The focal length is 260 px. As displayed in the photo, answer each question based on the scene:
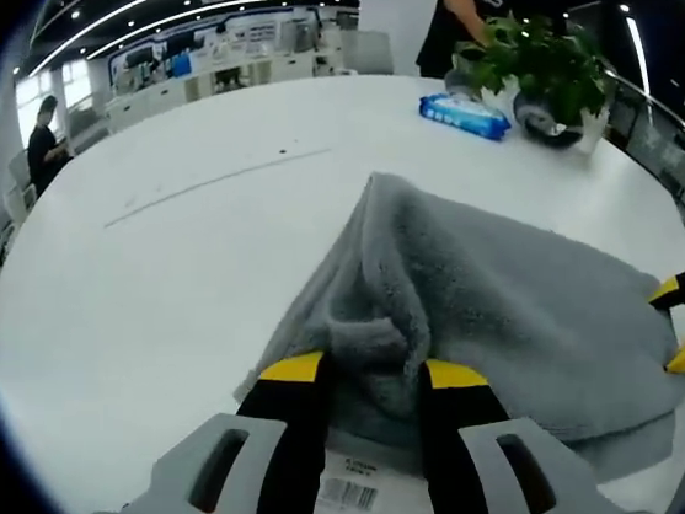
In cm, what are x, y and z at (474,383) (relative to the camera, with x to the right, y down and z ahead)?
(4.5, 4.5, 7.6)

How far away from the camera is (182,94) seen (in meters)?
1.56

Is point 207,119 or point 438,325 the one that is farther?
point 207,119

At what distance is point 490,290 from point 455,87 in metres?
0.74

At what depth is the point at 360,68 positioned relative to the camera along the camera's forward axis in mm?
1709

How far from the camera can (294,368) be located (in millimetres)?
97

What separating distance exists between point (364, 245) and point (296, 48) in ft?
10.77

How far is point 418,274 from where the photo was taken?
12.4 cm

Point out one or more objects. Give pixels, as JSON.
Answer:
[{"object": "white sticker", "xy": [351, 490]}]

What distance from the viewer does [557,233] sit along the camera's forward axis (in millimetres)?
196

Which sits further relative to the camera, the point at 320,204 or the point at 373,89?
the point at 373,89

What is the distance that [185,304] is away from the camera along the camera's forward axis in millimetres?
146

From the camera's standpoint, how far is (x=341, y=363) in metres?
0.11

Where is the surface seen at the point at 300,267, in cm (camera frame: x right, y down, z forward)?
(-2.7, 0.7, 16.8)

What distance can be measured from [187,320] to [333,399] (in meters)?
0.10

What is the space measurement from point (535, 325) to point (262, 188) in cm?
24.2

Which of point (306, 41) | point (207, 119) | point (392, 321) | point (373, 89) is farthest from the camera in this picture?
point (306, 41)

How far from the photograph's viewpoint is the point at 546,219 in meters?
0.21
